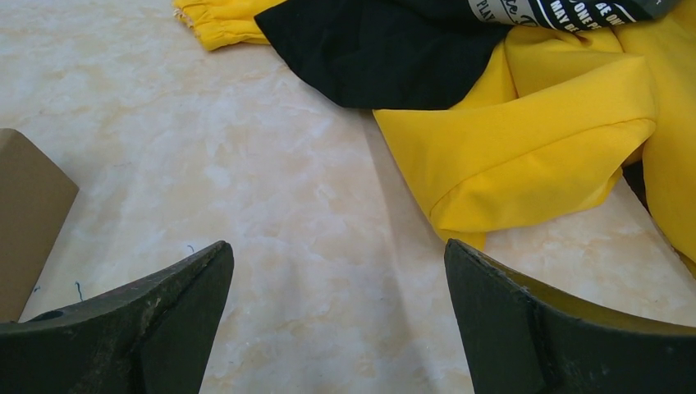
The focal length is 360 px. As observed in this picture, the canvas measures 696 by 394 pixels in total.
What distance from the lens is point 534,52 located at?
25.0cm

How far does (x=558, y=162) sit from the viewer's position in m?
0.154

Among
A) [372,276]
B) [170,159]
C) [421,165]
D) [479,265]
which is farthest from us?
[170,159]

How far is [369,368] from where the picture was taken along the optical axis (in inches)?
7.47

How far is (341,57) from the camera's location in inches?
11.72

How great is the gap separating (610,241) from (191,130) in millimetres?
311

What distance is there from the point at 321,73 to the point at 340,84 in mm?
22

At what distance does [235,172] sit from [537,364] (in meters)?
0.225

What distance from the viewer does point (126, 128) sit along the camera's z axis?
0.280 metres

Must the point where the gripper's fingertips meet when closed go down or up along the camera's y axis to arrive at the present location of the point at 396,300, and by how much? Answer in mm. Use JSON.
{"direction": "down", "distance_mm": 39}

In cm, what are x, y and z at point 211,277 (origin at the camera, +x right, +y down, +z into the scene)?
(-4.8, 2.7, 12.3)

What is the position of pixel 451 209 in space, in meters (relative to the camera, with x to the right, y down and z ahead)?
(0.049, 0.005, 0.168)

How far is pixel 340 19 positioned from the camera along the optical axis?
1.037 ft

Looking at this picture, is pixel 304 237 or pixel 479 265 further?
pixel 304 237

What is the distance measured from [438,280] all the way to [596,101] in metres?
0.124

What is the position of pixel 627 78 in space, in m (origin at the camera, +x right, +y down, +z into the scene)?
(0.129, -0.056, 0.162)

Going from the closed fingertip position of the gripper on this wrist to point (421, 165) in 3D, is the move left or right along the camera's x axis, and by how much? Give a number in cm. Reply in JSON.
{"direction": "right", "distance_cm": 4.3}

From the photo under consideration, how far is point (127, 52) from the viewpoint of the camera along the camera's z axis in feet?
1.087

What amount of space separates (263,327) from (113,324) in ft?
0.448

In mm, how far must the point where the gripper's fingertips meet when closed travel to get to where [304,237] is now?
86

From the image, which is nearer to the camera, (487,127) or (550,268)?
(487,127)

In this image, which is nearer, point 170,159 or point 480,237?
point 480,237

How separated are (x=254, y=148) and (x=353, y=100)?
8.4 cm

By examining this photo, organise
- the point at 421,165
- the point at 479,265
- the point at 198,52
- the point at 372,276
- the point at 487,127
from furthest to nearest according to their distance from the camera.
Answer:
the point at 198,52, the point at 372,276, the point at 421,165, the point at 487,127, the point at 479,265

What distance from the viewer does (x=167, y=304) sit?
0.308ft

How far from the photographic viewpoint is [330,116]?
290 millimetres

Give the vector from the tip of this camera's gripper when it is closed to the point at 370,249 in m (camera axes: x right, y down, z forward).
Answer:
(0.018, 0.012, 0.078)
